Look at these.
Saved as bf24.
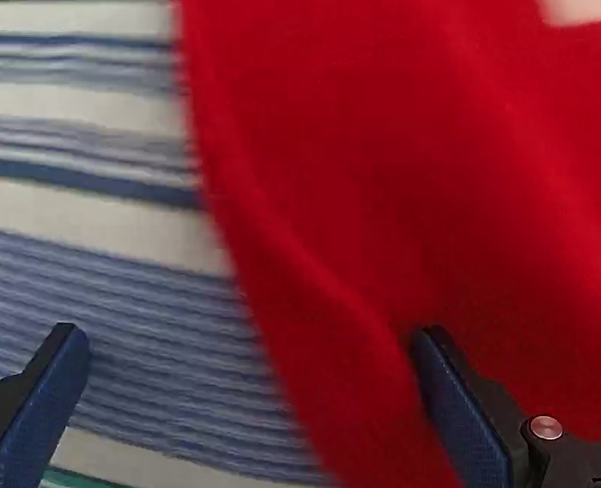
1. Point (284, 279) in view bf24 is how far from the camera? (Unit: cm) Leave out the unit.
12.1
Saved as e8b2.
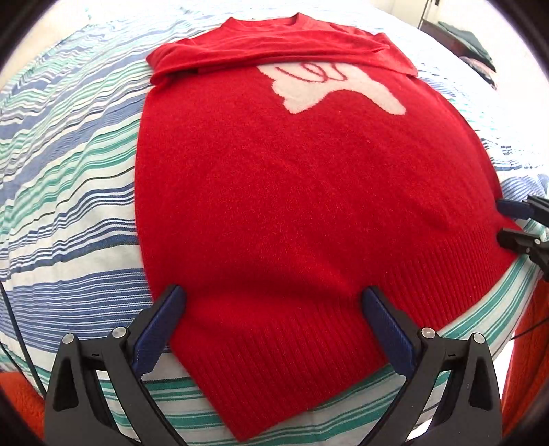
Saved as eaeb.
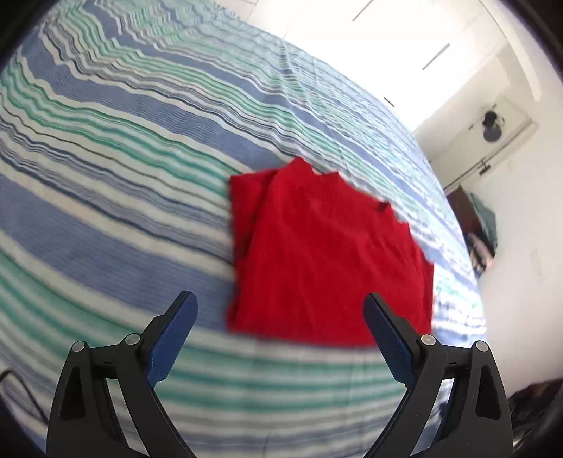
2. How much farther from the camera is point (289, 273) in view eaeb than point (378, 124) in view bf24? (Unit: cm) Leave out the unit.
9.1
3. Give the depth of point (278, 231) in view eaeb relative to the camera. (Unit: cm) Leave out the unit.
22.7
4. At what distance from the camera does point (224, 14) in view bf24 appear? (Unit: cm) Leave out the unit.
12.1
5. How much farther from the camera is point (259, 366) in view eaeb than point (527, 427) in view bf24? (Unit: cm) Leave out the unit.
8.6
